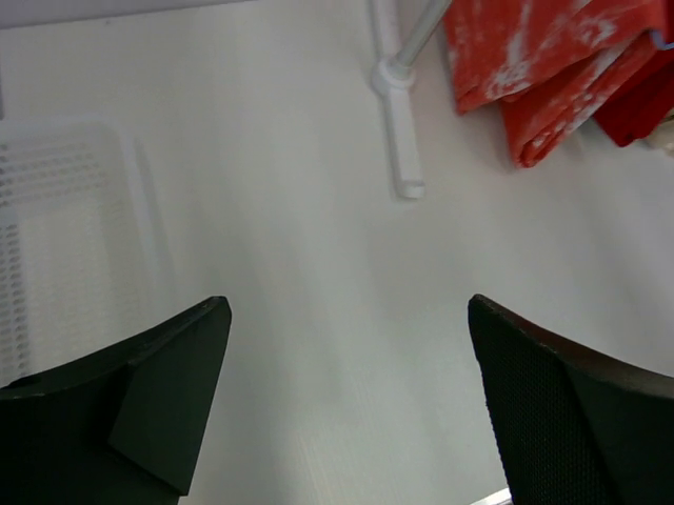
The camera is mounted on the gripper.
How far forward must the end effector still travel before its fingertips come level with the trousers at (542, 68)? Say it as you would aloud. Answer: three hundred forty-one millimetres
Align with the trousers at (542, 68): left or right? Answer: right
